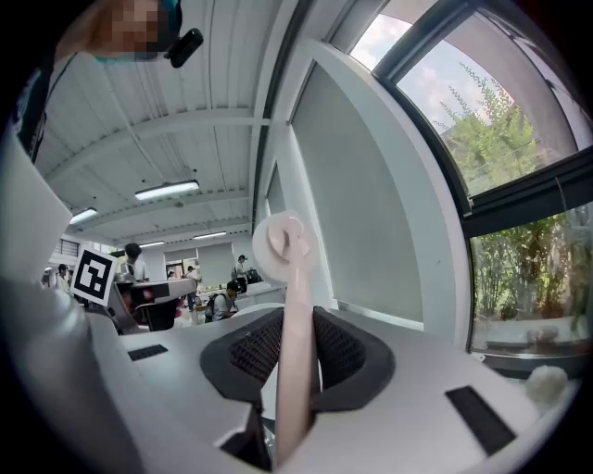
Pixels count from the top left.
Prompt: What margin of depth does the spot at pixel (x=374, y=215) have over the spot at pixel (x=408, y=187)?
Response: 0.37 m

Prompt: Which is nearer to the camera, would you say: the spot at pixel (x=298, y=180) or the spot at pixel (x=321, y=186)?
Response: The spot at pixel (x=321, y=186)

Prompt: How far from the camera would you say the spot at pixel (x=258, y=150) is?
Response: 2.01 m

